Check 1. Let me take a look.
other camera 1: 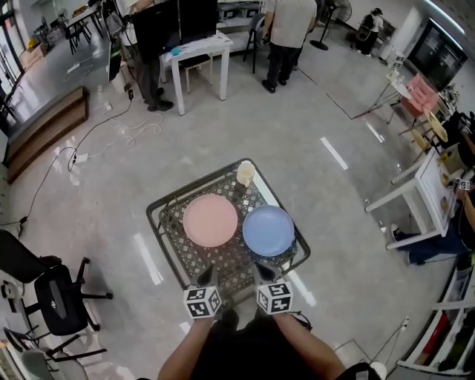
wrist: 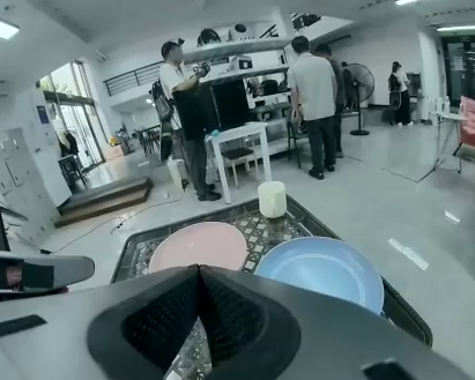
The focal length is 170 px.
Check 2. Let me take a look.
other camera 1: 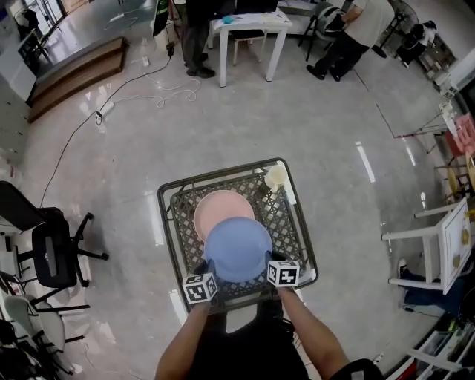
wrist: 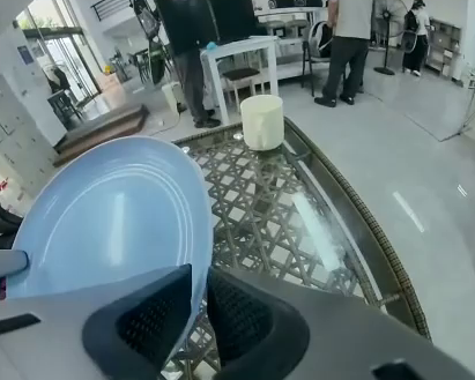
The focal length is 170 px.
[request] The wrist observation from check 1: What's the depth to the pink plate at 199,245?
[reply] 0.48 m
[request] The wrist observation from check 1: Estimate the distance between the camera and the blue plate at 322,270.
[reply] 0.36 m
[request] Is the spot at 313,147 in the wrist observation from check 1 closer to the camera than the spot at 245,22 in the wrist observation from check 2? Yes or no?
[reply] No
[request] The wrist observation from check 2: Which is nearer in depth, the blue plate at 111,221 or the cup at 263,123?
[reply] The blue plate
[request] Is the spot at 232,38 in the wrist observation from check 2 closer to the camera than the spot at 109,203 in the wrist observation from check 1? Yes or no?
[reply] Yes
